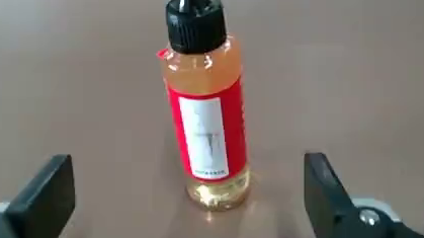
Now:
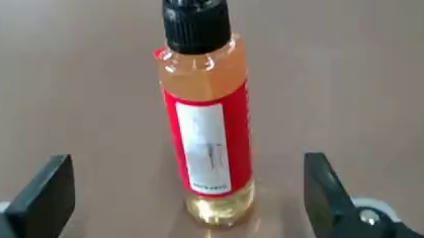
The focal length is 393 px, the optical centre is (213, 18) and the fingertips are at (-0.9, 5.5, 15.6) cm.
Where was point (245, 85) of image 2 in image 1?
[240, 80]
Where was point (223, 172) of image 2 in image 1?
[221, 159]
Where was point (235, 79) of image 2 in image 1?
[231, 75]
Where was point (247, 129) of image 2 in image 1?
[242, 119]
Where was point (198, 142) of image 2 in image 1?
[198, 133]
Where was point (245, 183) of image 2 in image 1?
[241, 169]
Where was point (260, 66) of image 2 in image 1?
[252, 63]
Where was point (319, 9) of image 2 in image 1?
[307, 8]
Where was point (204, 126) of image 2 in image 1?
[204, 117]
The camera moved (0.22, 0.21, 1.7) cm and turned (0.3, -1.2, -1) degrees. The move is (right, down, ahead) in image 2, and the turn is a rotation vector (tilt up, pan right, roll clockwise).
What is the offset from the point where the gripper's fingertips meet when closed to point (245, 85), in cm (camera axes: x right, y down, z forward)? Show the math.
Match in image 1: (240, 80)
Lens distortion: small
Corrected for the turn = (240, 80) rotated by (-0.3, 1.2, 1) degrees = (247, 83)
Disparity in x = 247 − 245 = 2 px, too small to triangulate
Depth by eye ≈ 14.3 cm
Right of the camera = (x − centre x) × depth / focal length = (245 − 213) × 14.3 / 393 = 1.2 cm
Down from the camera = (y − centre y) × depth / focal length = (85 − 18) × 14.3 / 393 = 2.4 cm
Offset = (right, down, depth) − fingertips = (1.2, 2.4, 14.3) − (-0.9, 5.5, 15.6) = (2.1, -3.1, -1.3) cm
Between the fingers? no
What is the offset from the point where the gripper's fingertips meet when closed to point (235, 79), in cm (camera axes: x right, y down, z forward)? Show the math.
Match in image 1: (231, 75)
Lens distortion: small
Corrected for the turn = (231, 75) rotated by (-0.3, 1.2, 1) degrees = (238, 78)
Disparity in x = 238 − 235 = 3 px, too small to triangulate
Depth by eye ≈ 13.6 cm
Right of the camera = (x − centre x) × depth / focal length = (235 − 213) × 13.6 / 393 = 0.8 cm
Down from the camera = (y − centre y) × depth / focal length = (79 − 18) × 13.6 / 393 = 2.1 cm
Offset = (right, down, depth) − fingertips = (0.8, 2.1, 13.6) − (-0.9, 5.5, 15.6) = (1.7, -3.4, -2.0) cm
Between the fingers? no
